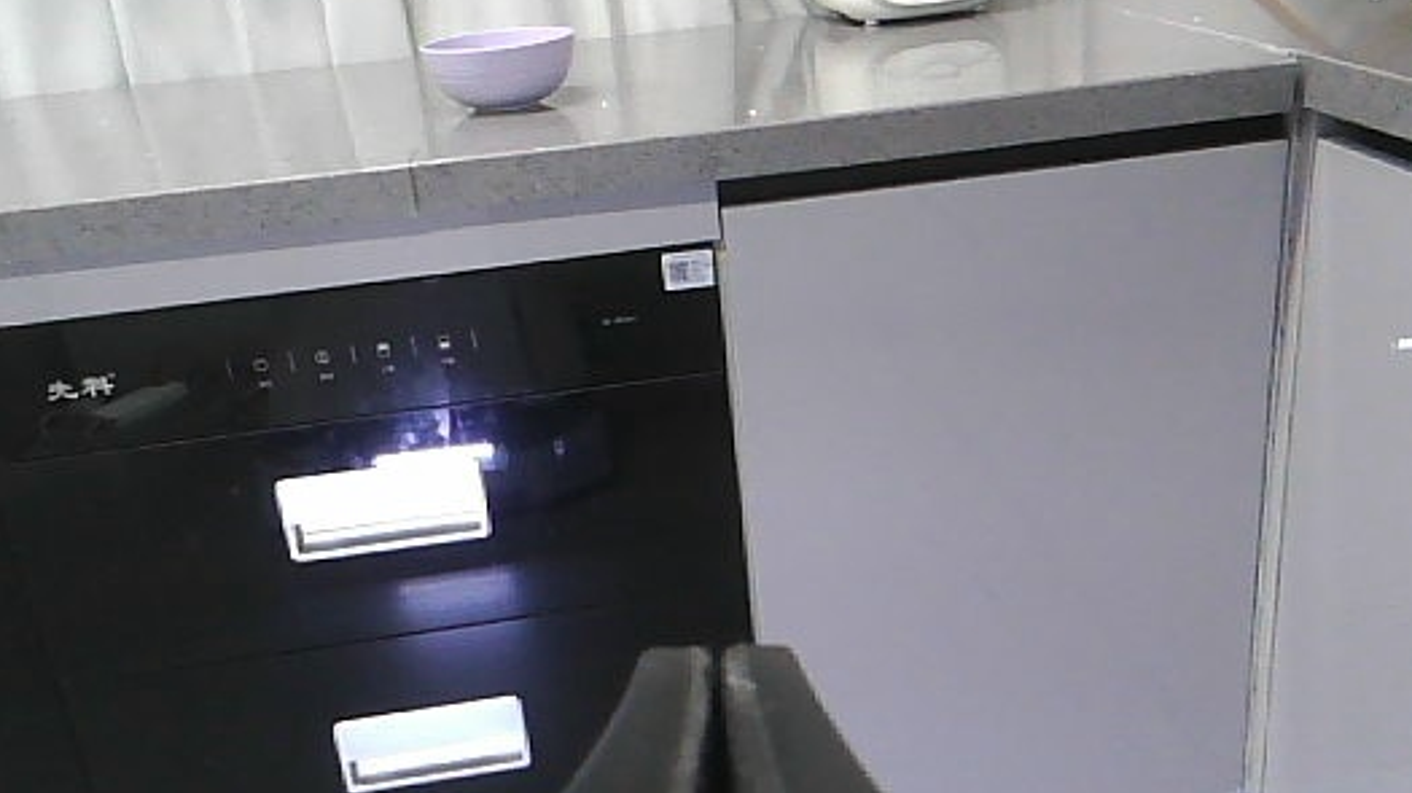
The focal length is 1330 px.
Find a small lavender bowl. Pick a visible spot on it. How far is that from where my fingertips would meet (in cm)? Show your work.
Where the fingertips would meet: pixel (721, 747), depth ≈ 12.0 cm
Small lavender bowl: pixel (501, 65), depth ≈ 111.4 cm
Ahead = object depth - fingertip depth = 111.4 - 12.0 = 99.4 cm
Right of the fingertips ≈ -18.2 cm
Down from the fingertips ≈ -32.1 cm
Straight-line distance = sqrt(ahead^2 + right^2 + down^2) = sqrt(99.4^2 + (-18.2)^2 + (-32.1)^2) = 106.0 cm
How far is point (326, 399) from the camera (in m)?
1.071
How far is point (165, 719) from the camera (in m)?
1.166
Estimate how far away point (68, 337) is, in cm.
102.6
